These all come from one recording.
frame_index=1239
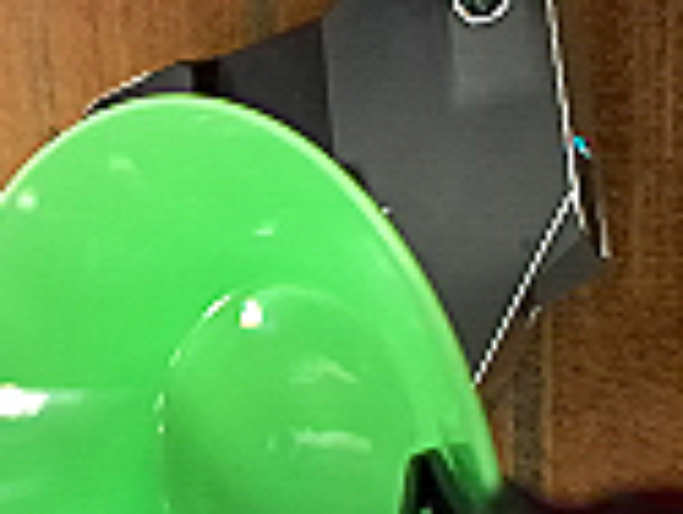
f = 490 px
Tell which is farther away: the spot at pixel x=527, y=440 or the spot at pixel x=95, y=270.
spot at pixel x=527, y=440
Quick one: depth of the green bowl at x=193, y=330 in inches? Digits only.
7.7
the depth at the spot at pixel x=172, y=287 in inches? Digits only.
7.5
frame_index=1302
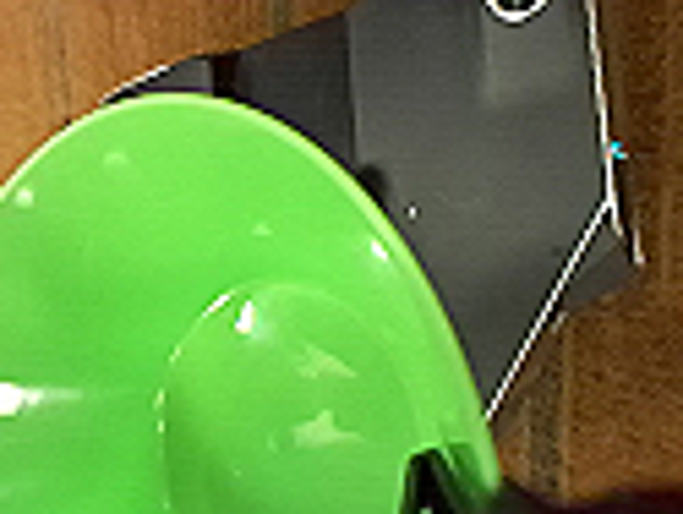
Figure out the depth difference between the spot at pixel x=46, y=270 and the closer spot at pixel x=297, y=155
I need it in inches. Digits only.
1.5
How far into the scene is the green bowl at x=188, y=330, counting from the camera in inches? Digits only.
7.4
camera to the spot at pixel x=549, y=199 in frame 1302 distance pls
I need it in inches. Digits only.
16.0
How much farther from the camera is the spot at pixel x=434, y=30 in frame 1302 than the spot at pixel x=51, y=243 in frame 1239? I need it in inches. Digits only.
10.9
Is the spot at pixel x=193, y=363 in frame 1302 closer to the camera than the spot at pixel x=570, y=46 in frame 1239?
Yes.
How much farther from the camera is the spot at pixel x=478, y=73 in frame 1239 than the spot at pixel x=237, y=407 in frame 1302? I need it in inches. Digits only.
10.7
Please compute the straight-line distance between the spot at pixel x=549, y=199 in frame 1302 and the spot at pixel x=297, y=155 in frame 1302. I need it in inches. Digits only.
13.0
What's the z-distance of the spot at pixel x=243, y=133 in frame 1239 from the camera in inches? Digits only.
6.0
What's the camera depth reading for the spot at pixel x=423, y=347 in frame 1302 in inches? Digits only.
4.8
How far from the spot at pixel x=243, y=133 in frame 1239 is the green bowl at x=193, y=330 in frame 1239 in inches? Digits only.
3.3
